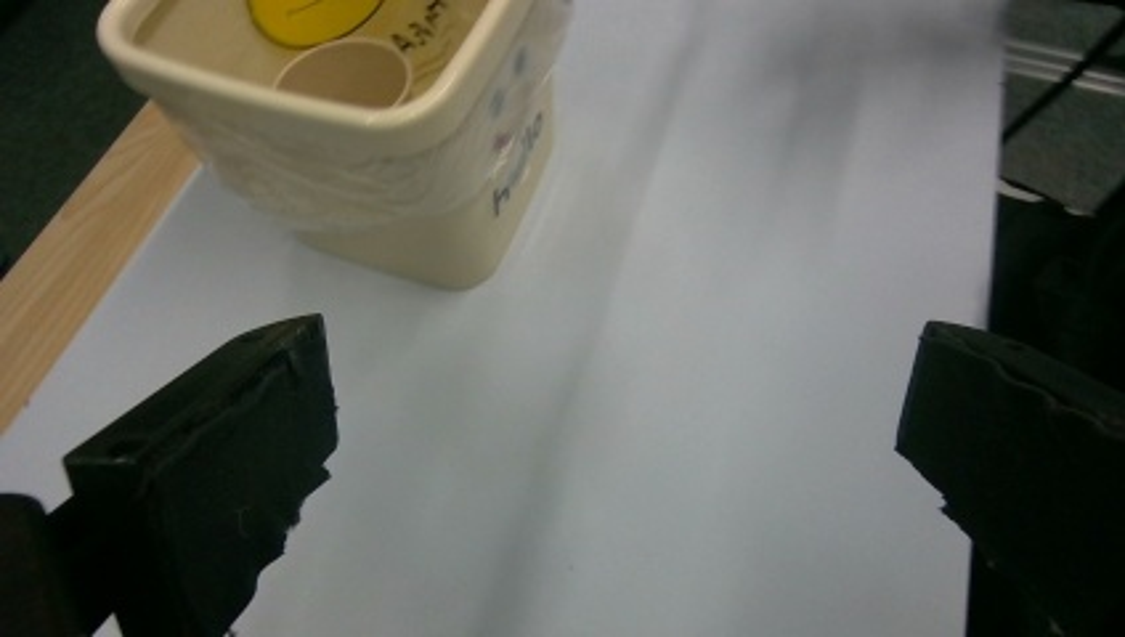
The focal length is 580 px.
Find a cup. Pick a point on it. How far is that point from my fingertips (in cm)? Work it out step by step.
Where the fingertips would meet: at (611, 357), depth ≈ 11.4 cm
Cup: at (348, 72), depth ≈ 34.9 cm
Ahead = object depth − fingertip depth = 34.9 − 11.4 = 23.5 cm
Right of the fingertips ≈ -14.0 cm
Down from the fingertips ≈ -15.7 cm
Distance = √(ahead² + right² + down²) = √(23.5² + (-14.0)² + (-15.7)²) = 31.5 cm
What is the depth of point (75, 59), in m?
1.405
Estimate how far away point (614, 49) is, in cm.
41.7
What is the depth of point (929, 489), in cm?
28.7
